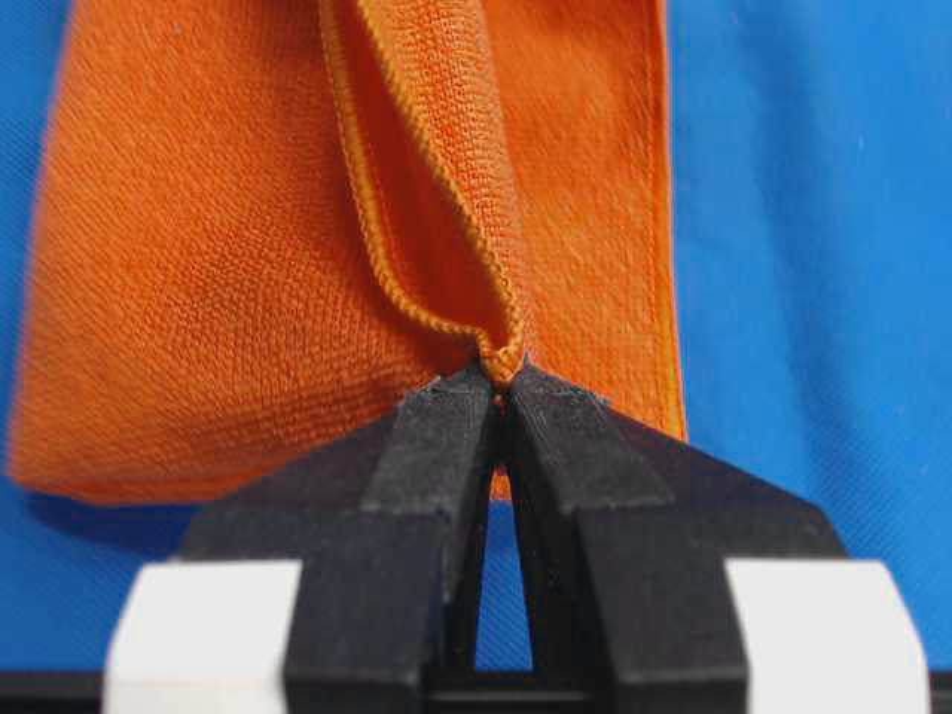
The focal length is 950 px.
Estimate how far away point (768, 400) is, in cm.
21.6
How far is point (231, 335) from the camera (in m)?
0.176
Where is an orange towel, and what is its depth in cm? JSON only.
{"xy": [313, 204], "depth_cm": 18.1}
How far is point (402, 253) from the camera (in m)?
0.169
